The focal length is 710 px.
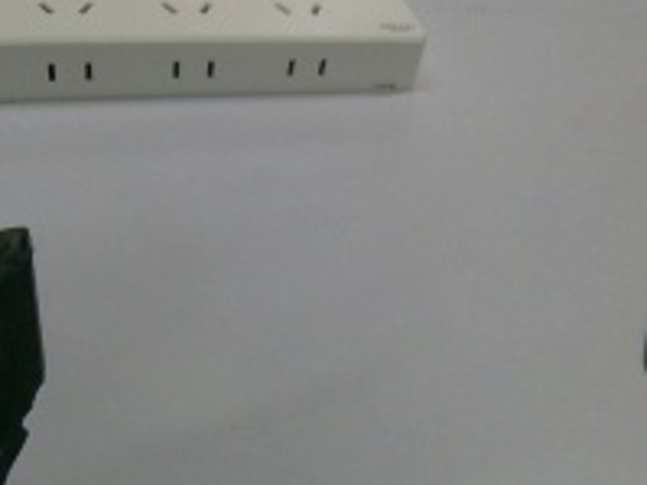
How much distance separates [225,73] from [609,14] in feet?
0.74

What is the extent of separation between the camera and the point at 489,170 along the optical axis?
10.58 inches

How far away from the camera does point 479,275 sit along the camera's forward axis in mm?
231

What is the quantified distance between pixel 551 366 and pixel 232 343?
9.3 cm

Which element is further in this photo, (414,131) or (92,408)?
(414,131)

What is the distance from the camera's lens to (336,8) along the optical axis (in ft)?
0.91

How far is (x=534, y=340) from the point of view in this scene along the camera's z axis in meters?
0.22

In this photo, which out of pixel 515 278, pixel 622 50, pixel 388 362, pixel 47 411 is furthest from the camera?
pixel 622 50

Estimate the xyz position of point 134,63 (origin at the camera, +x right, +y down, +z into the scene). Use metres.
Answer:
(-0.067, -0.064, 0.245)

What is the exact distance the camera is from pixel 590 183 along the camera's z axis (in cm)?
27.4

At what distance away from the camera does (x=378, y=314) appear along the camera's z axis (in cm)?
21.2

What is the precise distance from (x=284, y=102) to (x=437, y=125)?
0.06m

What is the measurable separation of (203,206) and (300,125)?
0.192 ft

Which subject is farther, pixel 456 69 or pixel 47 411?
pixel 456 69

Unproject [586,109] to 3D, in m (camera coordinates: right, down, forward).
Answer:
(0.113, -0.058, 0.310)

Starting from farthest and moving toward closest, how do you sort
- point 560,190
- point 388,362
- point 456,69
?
point 456,69, point 560,190, point 388,362

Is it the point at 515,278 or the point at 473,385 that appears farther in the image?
the point at 515,278

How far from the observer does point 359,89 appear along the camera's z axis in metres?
0.29

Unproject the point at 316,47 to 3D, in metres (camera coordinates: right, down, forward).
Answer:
(-0.003, -0.074, 0.264)

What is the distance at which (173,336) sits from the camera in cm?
19.2

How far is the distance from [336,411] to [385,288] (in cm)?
4.7

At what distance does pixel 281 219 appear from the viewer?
0.756ft

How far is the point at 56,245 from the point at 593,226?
0.18 meters
